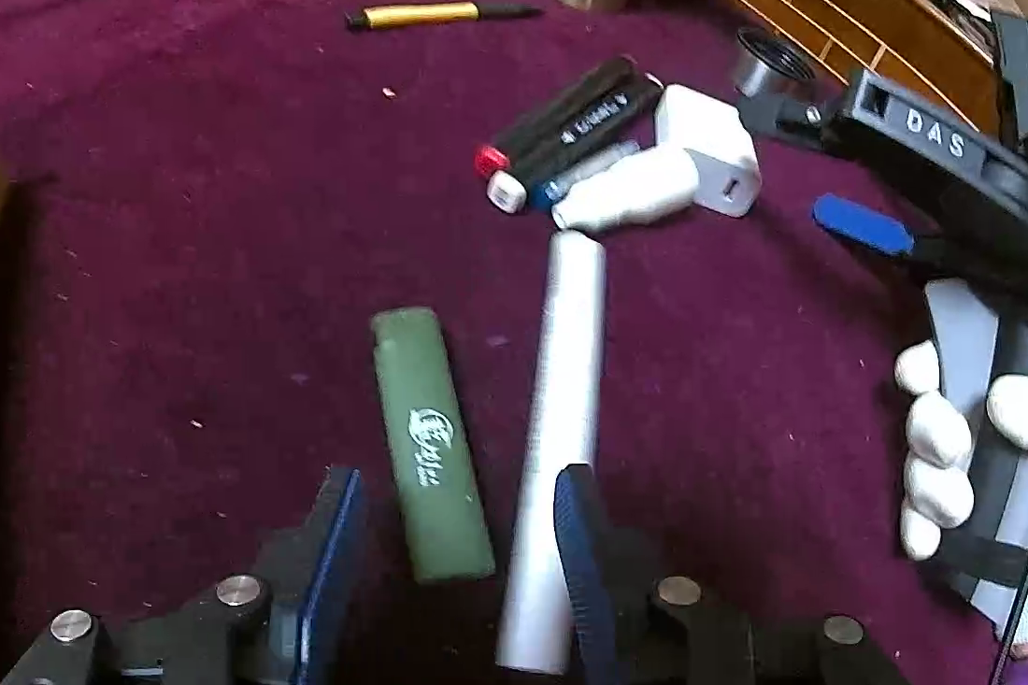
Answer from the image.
Operator: If a waterline drawn on the image rose steadily from its bottom edge, which of the white charger or the dark green lighter would it reach last?
Robot: the white charger
Operator: Turning the photo upside down by spinning it 180 degrees, on which side would the white charger appear, left or right?
Robot: left
Operator: Suppose the dark green lighter is rotated so it points at the white charger. Does it then point left or right in the camera's view?
Robot: right
Operator: If the photo is rotated 180 degrees, on which side of the short white tube at (629, 192) does the dark green lighter appear, left or right?
Robot: right
Operator: Suppose a person claims the white charger is farther from the lens than the dark green lighter. Is that person right or wrong?
Robot: right
Operator: If y grows downward from the top of the photo, does the white charger have a smaller y than the dark green lighter?
Robot: yes
